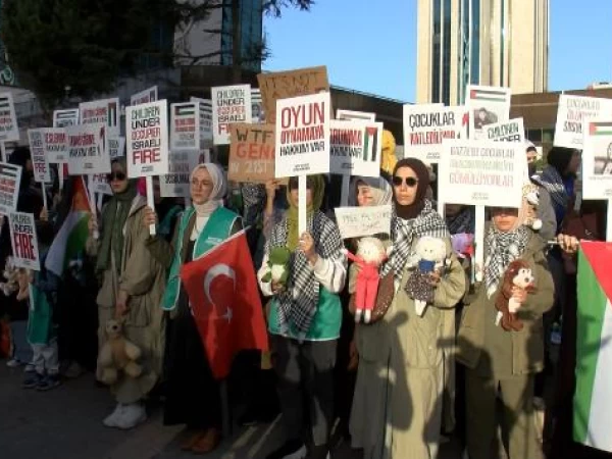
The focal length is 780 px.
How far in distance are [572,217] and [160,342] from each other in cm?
319

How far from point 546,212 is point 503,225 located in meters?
1.03

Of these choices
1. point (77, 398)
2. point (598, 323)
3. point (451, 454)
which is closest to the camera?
point (598, 323)

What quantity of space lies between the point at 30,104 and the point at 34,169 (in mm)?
22925

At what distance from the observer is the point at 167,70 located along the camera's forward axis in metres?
22.2

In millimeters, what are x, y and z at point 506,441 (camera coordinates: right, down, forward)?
(1246, 1316, 4829)

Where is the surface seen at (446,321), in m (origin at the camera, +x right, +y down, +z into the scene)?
(0.84, 0.55, 4.63)

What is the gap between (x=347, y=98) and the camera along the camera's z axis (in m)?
29.3

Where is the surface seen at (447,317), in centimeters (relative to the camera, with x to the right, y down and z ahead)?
(84, 53, 463)

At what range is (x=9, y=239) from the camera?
7605 millimetres

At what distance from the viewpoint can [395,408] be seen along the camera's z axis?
459 cm

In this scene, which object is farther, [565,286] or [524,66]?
[524,66]

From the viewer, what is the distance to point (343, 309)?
213 inches

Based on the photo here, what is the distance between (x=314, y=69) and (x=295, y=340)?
92.7 inches

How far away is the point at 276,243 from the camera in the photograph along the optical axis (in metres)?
5.26

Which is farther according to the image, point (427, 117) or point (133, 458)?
point (427, 117)

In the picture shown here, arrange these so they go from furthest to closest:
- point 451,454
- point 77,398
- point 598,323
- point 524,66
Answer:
1. point 524,66
2. point 77,398
3. point 451,454
4. point 598,323

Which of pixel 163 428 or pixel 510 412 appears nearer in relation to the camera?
pixel 510 412

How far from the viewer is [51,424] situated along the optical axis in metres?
6.24

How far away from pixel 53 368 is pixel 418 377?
13.1 feet

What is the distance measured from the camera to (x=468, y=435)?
4842mm

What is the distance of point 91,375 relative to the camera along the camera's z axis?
297 inches

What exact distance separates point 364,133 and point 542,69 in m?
65.7
